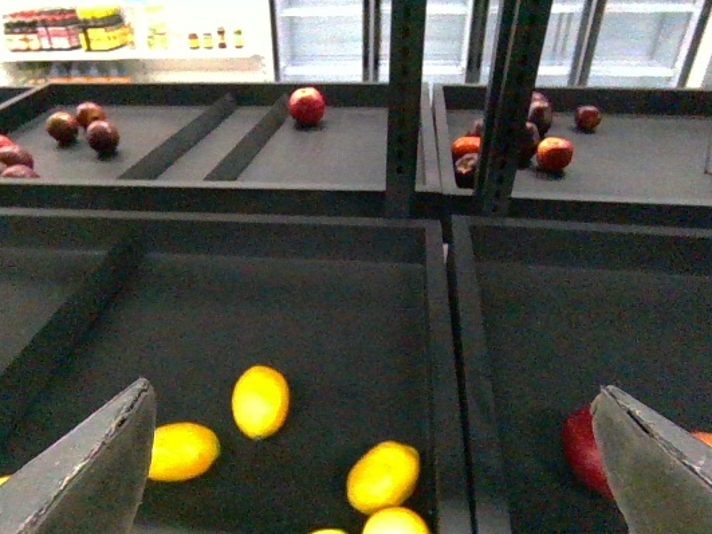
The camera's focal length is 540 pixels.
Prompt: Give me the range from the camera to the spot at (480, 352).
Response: 61.0 cm

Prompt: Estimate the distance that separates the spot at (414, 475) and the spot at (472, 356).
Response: 15.2 cm

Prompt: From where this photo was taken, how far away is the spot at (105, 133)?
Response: 124.7 cm

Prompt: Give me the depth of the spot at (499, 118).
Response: 80.9 cm

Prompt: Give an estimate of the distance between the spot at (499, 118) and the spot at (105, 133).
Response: 92.5 cm

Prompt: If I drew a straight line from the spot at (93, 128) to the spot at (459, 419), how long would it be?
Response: 113.1 cm

